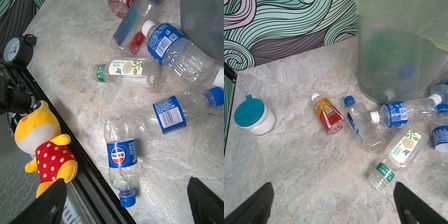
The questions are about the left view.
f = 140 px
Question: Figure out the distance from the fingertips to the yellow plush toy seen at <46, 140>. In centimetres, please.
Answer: about 28.1 centimetres

